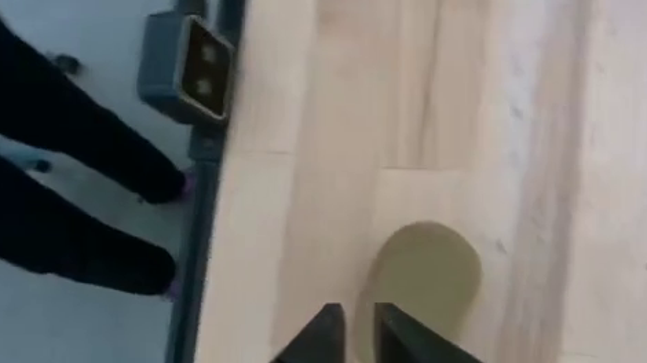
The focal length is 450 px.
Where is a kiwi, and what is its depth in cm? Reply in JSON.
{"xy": [424, 275], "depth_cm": 18.2}
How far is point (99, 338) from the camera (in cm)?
125.3
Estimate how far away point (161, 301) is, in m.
1.209
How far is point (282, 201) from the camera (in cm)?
24.7
